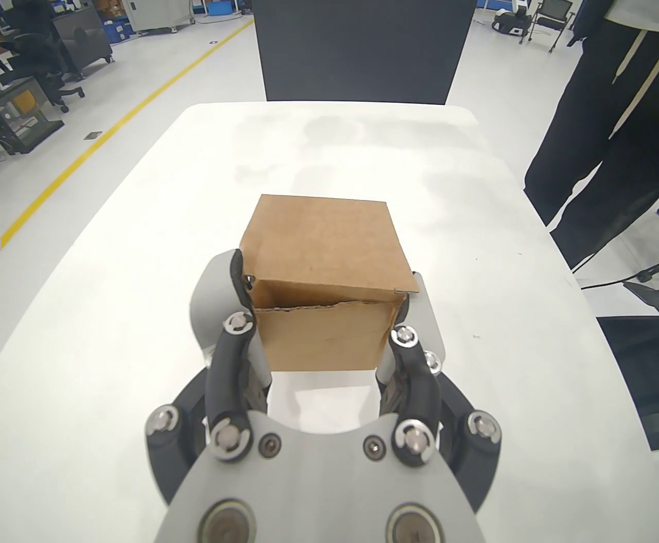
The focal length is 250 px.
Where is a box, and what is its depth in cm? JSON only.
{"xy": [332, 277], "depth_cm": 10.5}
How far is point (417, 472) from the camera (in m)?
0.054
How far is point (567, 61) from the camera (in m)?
3.253
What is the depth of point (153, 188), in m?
0.354
